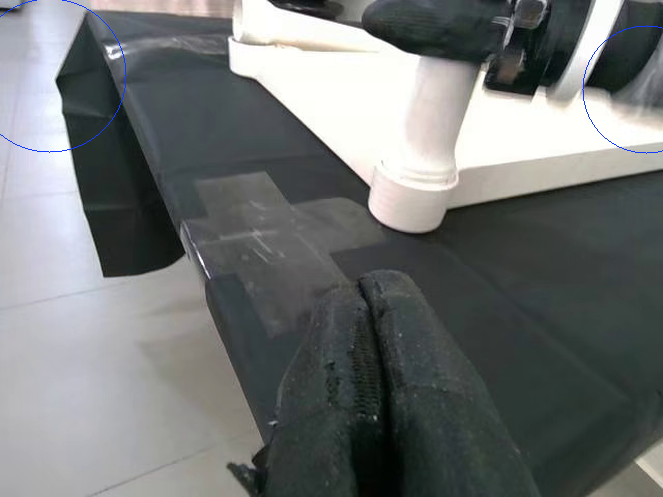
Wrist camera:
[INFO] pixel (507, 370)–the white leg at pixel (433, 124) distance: 131 millimeters
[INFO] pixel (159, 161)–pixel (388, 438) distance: 295 millimeters
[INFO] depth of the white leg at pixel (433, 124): 228 millimeters
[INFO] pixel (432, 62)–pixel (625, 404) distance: 189 millimeters
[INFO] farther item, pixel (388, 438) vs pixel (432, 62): Pixel (432, 62)
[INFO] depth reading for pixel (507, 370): 200 millimeters
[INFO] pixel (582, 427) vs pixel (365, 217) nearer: Pixel (582, 427)
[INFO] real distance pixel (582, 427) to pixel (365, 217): 166 millimeters
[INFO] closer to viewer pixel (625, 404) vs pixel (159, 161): Pixel (625, 404)
